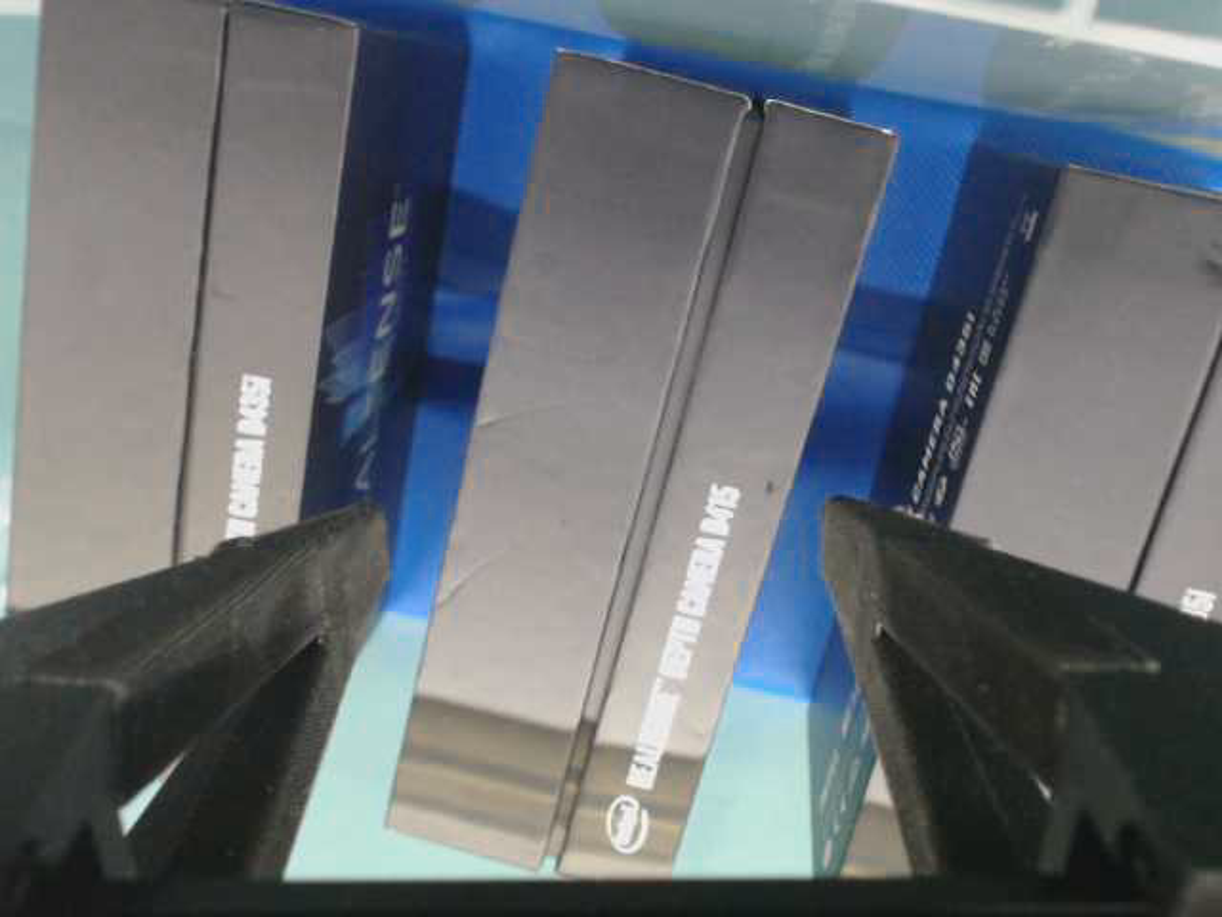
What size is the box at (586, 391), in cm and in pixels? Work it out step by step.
True size ≈ 14.0 cm
Edges: (479, 853), (660, 77)
Apparent size = √((660 - 479)² + (853 - 77)²) = 797 px
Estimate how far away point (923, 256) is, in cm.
27.6
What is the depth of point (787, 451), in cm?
20.1
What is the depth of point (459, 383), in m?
0.297
